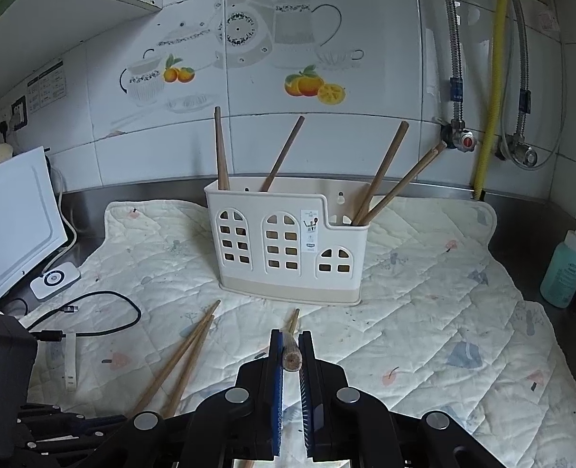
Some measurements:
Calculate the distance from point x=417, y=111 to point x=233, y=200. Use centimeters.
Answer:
34.4 cm
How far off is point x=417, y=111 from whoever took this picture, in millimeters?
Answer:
430 mm
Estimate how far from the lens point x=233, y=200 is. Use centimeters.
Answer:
32.8 cm
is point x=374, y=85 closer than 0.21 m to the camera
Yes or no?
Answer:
no
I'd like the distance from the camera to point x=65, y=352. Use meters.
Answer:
0.266 m
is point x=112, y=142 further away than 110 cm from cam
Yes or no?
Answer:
no
